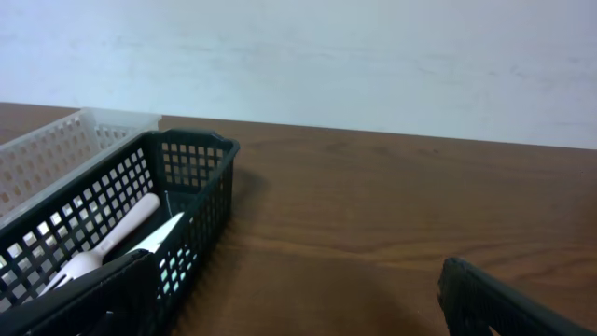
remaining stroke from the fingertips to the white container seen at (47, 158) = 25.3 cm
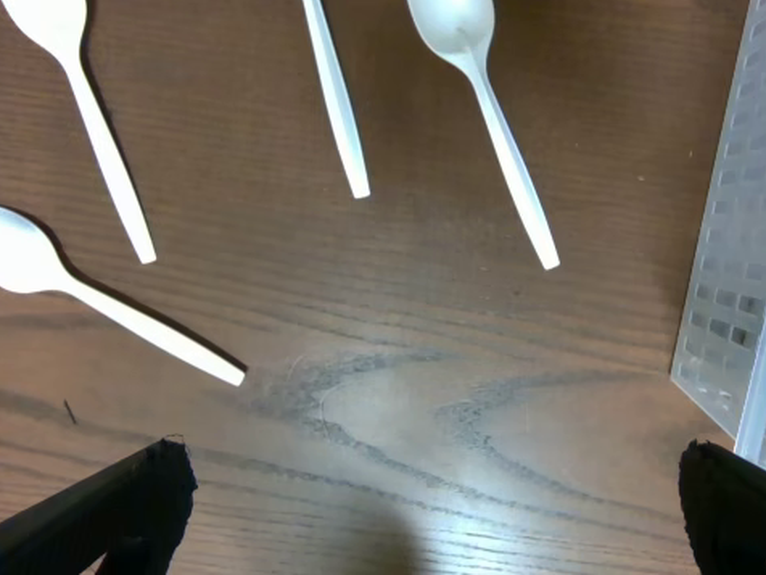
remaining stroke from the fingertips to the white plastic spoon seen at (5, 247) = 17.4 cm
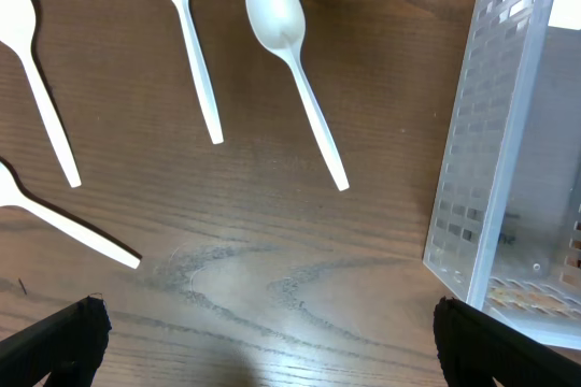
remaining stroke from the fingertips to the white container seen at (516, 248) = 15.5 cm
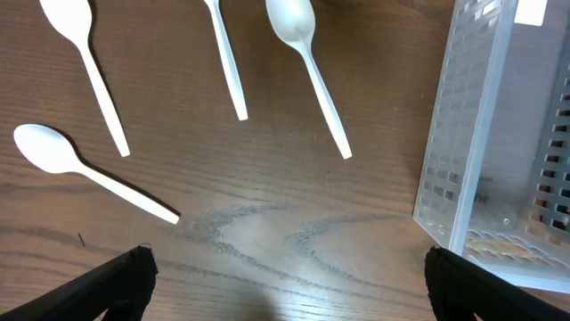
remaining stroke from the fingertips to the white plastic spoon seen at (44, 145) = 17.1 cm
